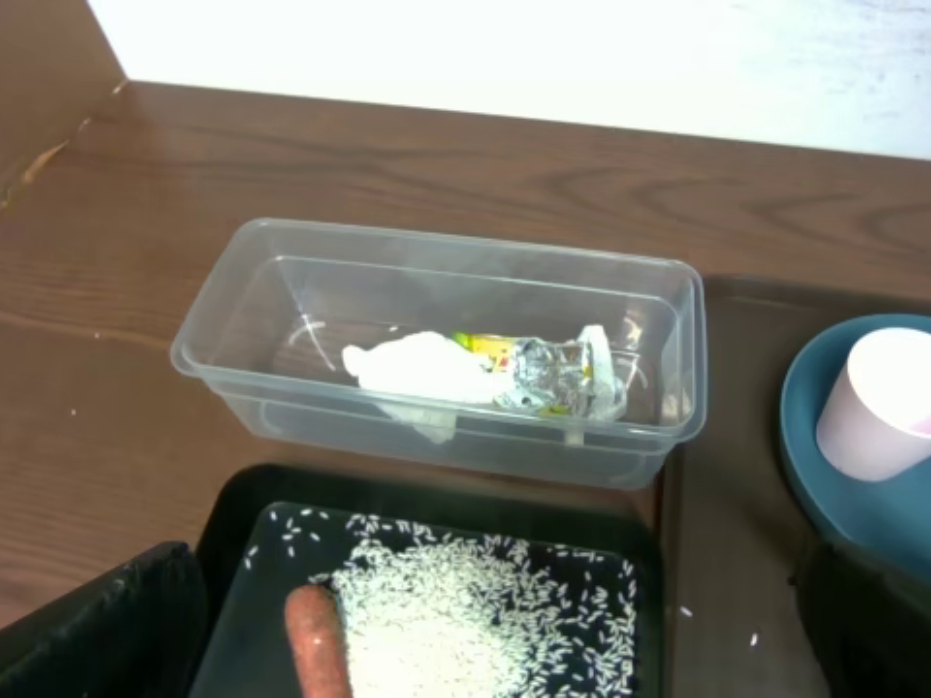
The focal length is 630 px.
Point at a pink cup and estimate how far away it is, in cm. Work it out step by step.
Position in the image: (910, 394)
Opposite edges: (860, 340), (926, 456)
Size in the image = sqrt((926 - 860)**2 + (456 - 340)**2) = 133 px
Real size ~ 7.4 cm
Depth = focal length * real size / size in the image = 630 * 7.4 / 133 = 35.1 cm
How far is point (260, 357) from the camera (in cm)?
46.8
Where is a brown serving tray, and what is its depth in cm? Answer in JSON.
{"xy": [738, 532], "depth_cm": 40.0}
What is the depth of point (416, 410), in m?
0.367
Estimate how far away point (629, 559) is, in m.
0.389
